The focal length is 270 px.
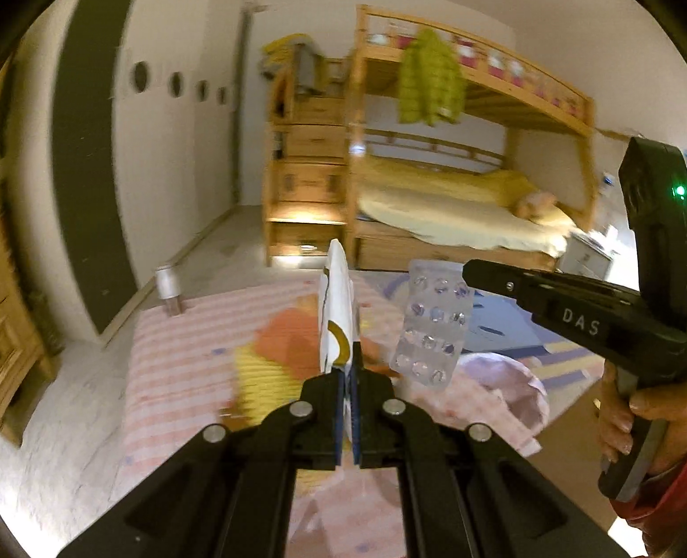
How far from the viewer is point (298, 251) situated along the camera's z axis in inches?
64.03

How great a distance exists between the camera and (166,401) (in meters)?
0.264

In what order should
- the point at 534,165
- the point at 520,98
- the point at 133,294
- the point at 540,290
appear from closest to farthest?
1. the point at 540,290
2. the point at 133,294
3. the point at 520,98
4. the point at 534,165

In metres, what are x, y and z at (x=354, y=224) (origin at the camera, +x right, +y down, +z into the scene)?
(0.056, -0.285, 1.421)

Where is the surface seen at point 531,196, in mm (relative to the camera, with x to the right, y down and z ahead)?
(1547, -699, 1796)

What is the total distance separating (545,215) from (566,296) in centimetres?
232.8

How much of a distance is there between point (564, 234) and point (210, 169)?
2705 millimetres

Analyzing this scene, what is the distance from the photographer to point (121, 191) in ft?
2.875

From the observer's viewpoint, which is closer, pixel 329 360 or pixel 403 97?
pixel 329 360

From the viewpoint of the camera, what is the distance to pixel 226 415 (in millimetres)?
257

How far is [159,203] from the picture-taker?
3.994 ft

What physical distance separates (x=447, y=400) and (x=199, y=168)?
200.6cm

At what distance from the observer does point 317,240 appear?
5.280ft

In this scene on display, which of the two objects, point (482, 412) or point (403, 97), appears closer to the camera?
point (482, 412)

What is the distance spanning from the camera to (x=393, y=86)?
1.889m

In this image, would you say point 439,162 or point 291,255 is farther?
point 439,162

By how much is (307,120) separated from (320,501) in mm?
2439

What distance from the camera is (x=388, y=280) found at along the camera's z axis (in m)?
1.459

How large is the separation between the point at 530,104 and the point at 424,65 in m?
0.858

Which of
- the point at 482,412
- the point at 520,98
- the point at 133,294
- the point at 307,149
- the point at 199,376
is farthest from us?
the point at 307,149

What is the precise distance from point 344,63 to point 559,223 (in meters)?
2.317

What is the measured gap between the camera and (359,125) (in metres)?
1.207

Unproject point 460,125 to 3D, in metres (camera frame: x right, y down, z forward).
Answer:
(1.240, -1.658, 2.406)
